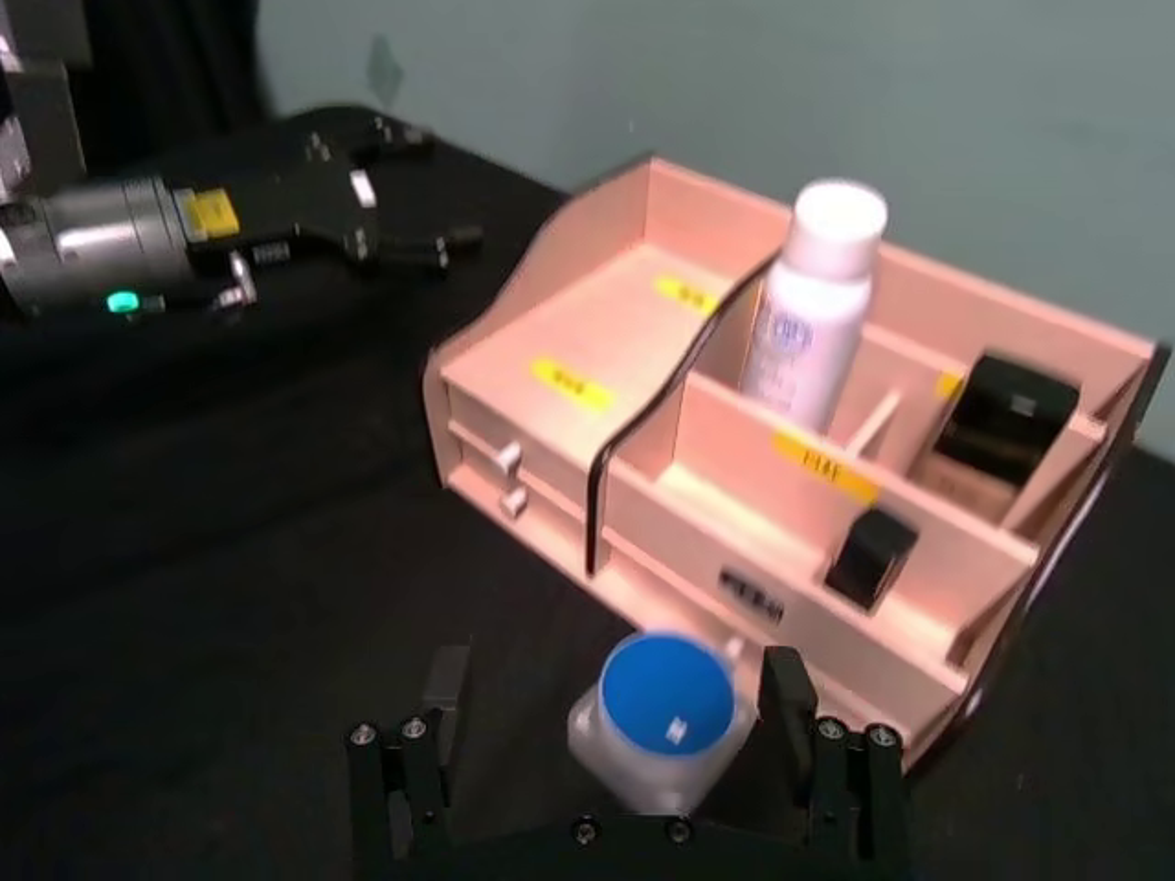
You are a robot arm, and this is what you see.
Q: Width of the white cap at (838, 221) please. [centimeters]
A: Roughly 3 cm.
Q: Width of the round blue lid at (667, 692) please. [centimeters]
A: Roughly 5 cm.
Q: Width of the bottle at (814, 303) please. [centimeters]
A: Roughly 4 cm.
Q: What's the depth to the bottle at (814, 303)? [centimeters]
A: I'd estimate 29 cm.
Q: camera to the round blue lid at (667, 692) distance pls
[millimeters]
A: I'd say 279 mm.
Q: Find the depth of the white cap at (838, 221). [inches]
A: Its depth is about 11 in.
